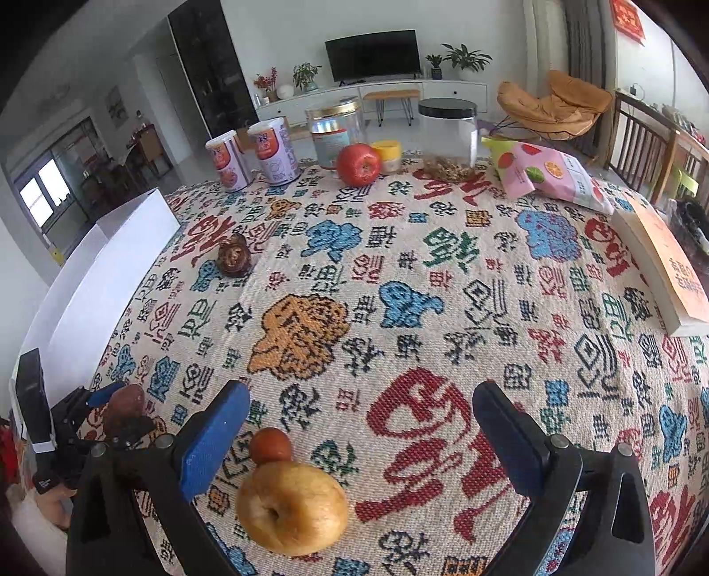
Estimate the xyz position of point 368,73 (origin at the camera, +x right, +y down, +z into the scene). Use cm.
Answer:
(9.5, -222.8, 192.4)

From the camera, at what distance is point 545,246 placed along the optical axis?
9.82 inches

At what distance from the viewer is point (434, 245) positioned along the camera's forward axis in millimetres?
279

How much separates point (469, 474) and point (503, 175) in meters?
0.351

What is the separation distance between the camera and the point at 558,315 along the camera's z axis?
19.9 cm

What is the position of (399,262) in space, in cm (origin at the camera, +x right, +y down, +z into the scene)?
(4.1, -4.2, 27.0)

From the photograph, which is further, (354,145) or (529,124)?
(529,124)

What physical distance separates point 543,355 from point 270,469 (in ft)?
0.679

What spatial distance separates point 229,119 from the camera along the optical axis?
243.4cm

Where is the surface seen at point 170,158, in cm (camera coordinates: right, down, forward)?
(-295.2, -229.5, 307.6)

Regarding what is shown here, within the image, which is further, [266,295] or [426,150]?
[426,150]

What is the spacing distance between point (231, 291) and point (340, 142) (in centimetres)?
26.9

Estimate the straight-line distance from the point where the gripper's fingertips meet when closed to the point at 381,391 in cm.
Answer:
7.4

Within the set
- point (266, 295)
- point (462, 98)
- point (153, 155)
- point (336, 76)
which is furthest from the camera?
point (153, 155)

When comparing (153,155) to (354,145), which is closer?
(354,145)

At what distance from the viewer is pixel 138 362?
254 mm

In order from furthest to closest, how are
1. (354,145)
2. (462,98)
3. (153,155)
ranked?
(153,155)
(462,98)
(354,145)

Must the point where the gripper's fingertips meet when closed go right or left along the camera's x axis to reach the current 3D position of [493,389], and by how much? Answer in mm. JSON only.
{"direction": "right", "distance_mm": 51}

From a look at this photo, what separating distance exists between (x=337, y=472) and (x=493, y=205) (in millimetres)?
340

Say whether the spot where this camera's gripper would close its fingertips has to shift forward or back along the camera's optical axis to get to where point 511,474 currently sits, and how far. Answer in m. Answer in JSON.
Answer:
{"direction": "back", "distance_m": 0.063}

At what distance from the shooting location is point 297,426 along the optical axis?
0.188 m

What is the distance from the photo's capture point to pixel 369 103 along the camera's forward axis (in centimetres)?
205.5

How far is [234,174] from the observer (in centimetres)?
44.2

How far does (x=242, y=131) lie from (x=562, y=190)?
3.002 meters

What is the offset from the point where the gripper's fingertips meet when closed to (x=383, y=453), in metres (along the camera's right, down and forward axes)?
(0.016, 0.065, 0.037)

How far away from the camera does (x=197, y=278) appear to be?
12.76 inches

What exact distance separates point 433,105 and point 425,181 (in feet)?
0.389
